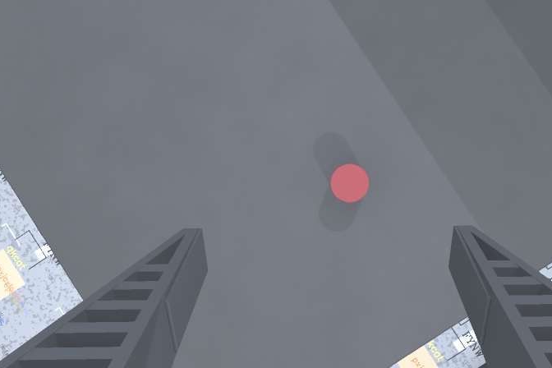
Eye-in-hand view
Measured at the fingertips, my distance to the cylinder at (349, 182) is 25 cm.
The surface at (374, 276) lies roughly 29 cm from the fingertips.
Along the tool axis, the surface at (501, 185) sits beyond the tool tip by 25 cm.
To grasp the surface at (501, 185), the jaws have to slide right.
